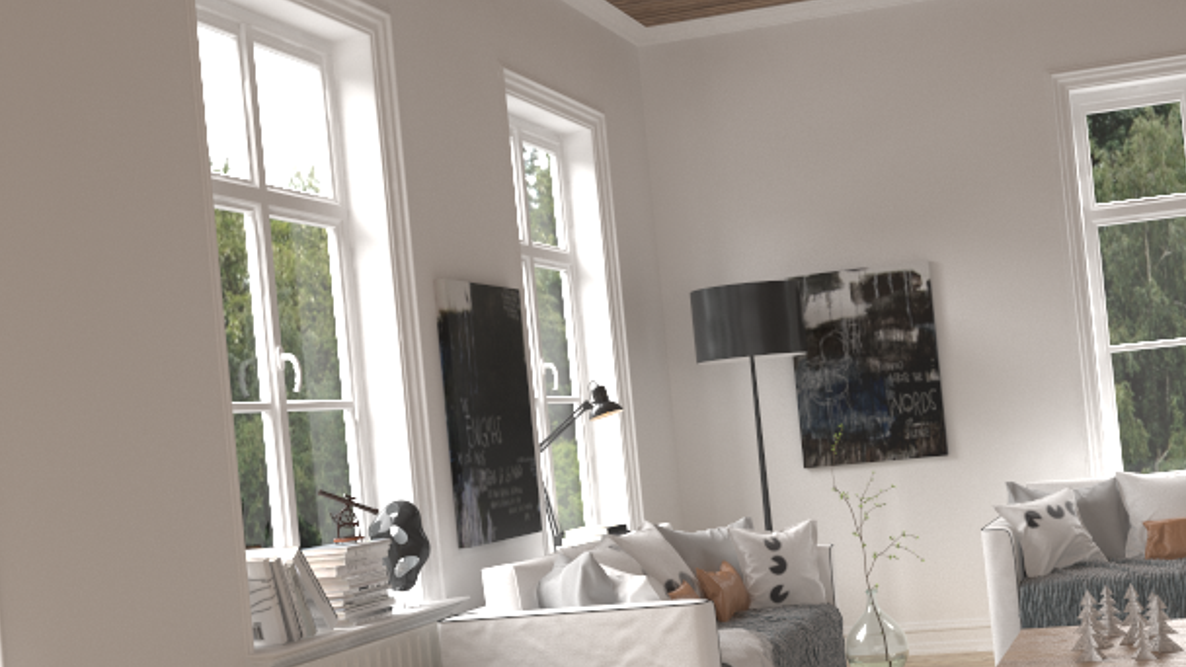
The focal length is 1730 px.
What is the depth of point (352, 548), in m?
5.11
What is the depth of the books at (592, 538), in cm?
726.6
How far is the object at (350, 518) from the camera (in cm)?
514.9
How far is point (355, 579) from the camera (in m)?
5.13
